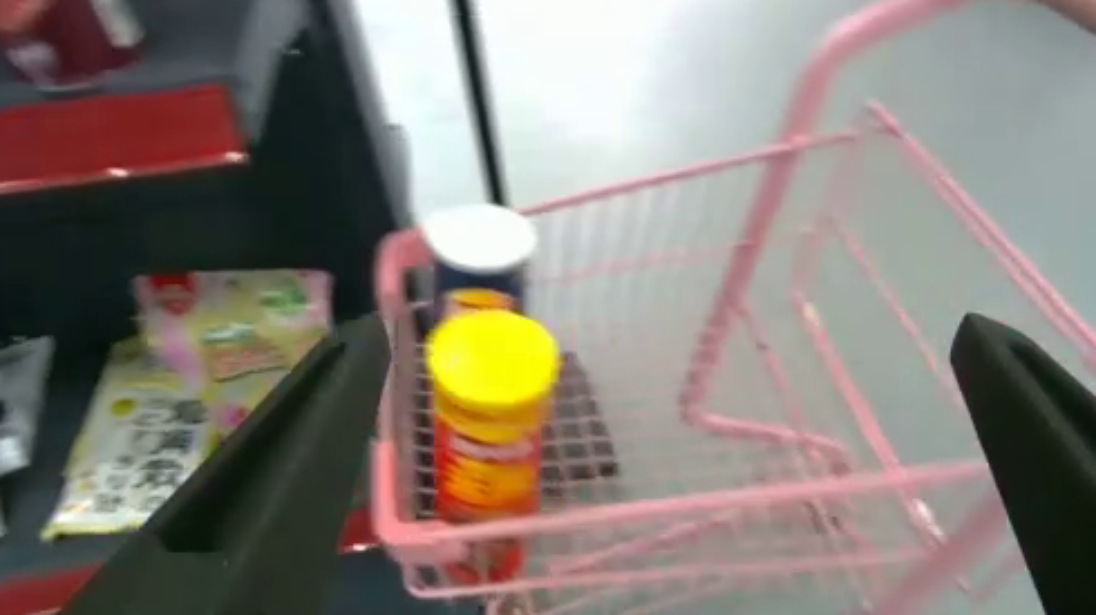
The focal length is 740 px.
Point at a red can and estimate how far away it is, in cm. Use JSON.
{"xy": [54, 10], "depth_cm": 36.1}
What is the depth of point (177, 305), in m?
0.643
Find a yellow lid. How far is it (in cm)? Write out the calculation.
Pixel: (490, 352)
Edge pixels: (428, 361), (558, 361)
Apparent span = 558 - 428 = 130 px
True span ≈ 6.9 cm
Depth = focal length * true span / apparent span = 740 * 6.9 / 130 = 39.3 cm
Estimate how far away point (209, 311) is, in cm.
64.2
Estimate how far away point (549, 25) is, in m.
2.626
